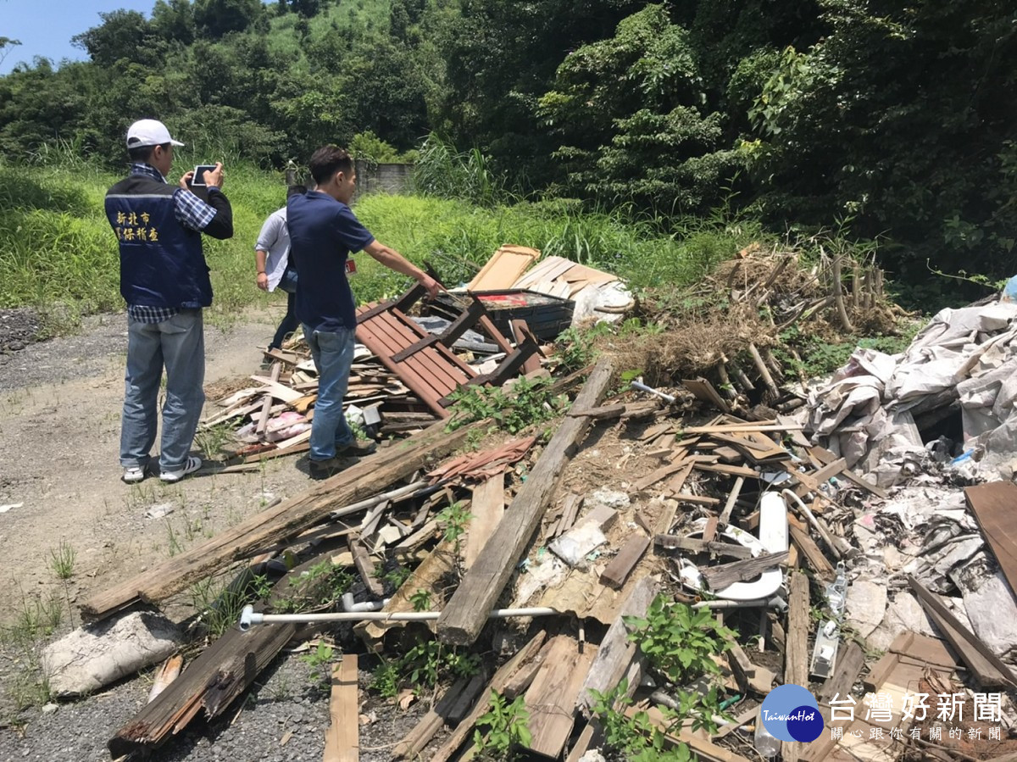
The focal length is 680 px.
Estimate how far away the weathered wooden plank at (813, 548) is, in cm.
373.2
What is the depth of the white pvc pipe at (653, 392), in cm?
482.8
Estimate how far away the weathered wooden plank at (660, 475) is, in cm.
419.5
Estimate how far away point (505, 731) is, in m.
2.781
